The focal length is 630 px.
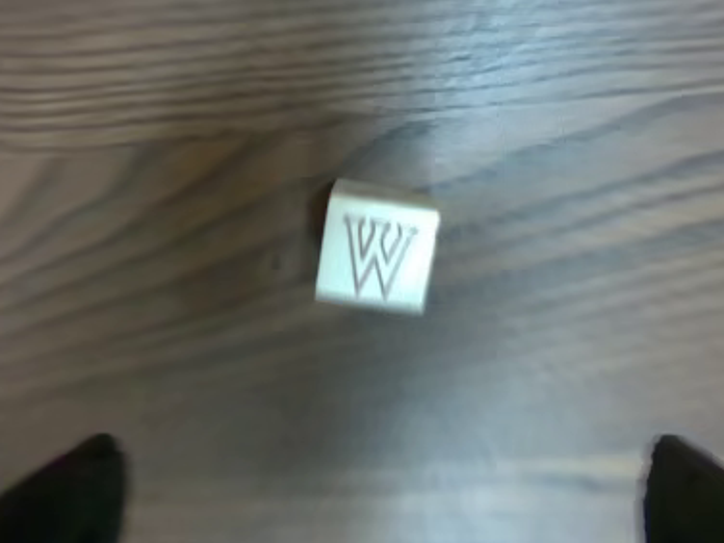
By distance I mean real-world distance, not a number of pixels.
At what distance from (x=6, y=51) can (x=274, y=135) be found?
3.34 inches

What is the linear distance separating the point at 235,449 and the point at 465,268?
10.2 centimetres

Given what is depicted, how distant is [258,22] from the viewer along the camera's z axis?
0.184 m

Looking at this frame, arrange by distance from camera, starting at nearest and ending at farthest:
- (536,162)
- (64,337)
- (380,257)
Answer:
(380,257) < (536,162) < (64,337)

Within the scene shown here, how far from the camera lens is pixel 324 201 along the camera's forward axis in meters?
0.198

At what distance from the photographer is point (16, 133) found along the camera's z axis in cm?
19.5

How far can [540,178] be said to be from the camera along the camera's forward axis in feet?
0.635

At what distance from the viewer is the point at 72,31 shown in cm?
18.6

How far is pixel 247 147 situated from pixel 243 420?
9.4 centimetres

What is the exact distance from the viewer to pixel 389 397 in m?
0.215

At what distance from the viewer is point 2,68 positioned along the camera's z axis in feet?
0.623

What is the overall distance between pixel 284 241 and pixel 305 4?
0.072m

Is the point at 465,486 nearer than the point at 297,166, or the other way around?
the point at 297,166

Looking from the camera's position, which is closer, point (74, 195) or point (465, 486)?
point (74, 195)

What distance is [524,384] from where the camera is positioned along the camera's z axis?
0.213m

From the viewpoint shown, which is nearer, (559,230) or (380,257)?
(380,257)

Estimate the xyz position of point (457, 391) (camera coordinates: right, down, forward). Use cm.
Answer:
(3.3, 4.1, 21.4)

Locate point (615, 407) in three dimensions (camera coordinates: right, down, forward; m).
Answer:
(0.087, 0.046, 0.214)

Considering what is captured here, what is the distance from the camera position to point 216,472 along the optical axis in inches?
8.85

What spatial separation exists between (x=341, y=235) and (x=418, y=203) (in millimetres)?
27

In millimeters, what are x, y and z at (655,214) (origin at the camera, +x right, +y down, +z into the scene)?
(93, -18, 196)

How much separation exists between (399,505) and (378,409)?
3.9 cm

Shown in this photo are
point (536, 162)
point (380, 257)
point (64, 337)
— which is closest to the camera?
point (380, 257)
